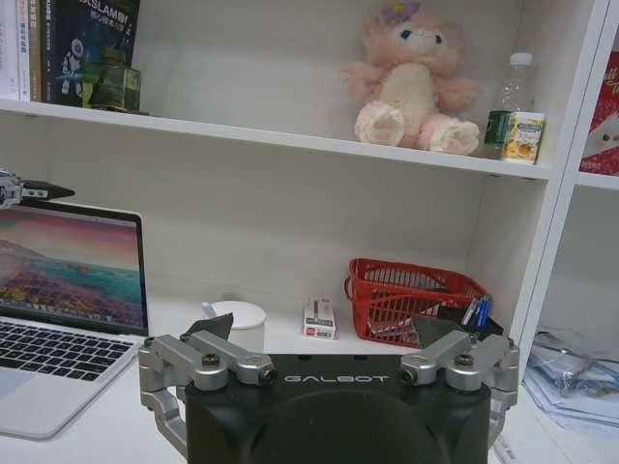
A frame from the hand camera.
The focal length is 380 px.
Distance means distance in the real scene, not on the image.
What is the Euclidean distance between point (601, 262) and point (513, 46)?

Roughly 19.1 inches in a straight line.

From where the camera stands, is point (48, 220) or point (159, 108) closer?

I'd say point (48, 220).

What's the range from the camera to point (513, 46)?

I'd say 28.6 inches.

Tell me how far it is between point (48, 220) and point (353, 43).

Estimated: 24.6 inches.

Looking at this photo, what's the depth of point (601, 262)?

That's 31.4 inches.

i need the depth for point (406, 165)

31.1 inches, roughly.

